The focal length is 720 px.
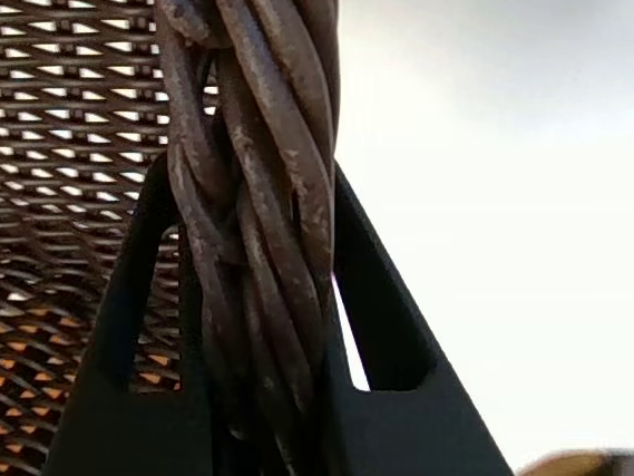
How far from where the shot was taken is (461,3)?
312mm

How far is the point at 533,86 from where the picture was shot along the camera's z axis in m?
0.322

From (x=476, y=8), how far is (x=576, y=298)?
0.489 feet

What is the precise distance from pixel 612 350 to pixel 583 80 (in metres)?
0.141

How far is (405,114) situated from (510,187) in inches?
2.29

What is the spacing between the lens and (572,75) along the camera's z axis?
313 millimetres

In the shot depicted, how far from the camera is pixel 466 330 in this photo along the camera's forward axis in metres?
0.413

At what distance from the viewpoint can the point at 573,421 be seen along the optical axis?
1.382 ft

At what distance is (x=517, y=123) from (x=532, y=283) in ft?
0.284

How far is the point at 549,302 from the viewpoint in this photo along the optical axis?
0.382 meters

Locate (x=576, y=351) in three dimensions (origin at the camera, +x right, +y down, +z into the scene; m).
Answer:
(0.124, 0.055, 0.393)

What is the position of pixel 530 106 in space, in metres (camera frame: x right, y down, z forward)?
(0.088, -0.057, 0.328)

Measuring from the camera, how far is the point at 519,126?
334 millimetres

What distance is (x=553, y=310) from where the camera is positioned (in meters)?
0.385

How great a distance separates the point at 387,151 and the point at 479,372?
142mm

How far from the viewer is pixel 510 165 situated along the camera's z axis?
0.348 meters

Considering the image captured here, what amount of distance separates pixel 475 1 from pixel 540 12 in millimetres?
25

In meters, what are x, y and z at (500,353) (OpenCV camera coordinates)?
(0.094, 0.061, 0.413)
